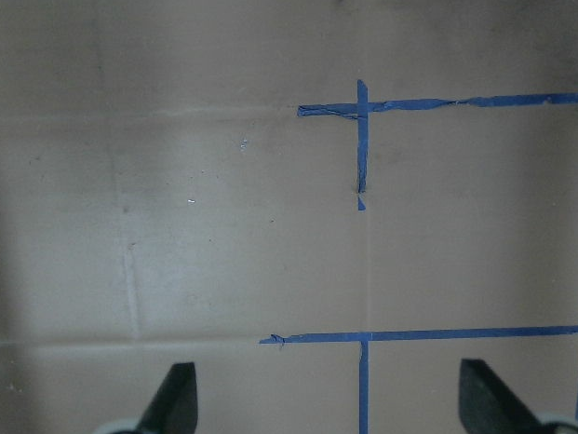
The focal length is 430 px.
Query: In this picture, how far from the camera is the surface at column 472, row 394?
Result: 13.5 centimeters
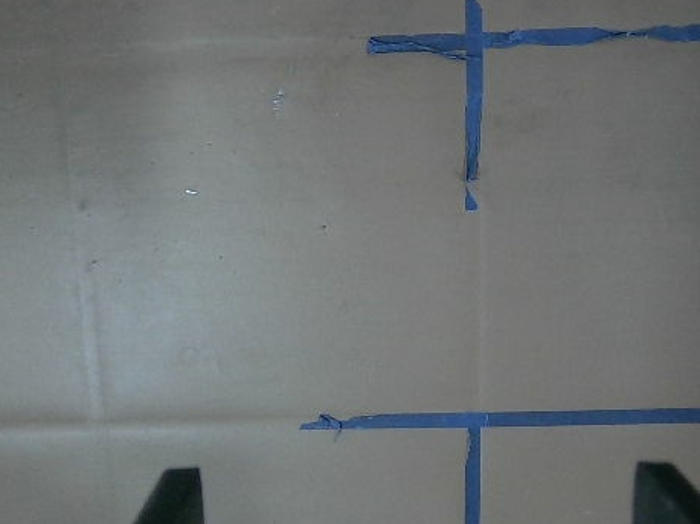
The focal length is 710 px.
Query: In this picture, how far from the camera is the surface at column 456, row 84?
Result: 42.0 centimeters
